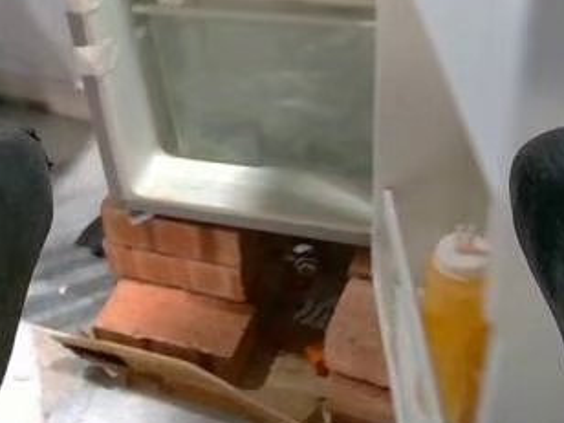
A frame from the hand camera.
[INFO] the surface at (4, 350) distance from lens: 8.6 centimetres.
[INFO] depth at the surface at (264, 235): 101.9 centimetres.
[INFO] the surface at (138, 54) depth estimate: 89.3 centimetres.
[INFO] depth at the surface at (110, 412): 99.4 centimetres.
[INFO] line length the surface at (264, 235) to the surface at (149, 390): 25.7 centimetres.
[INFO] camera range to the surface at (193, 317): 101.9 centimetres.
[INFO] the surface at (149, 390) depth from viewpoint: 101.7 centimetres.
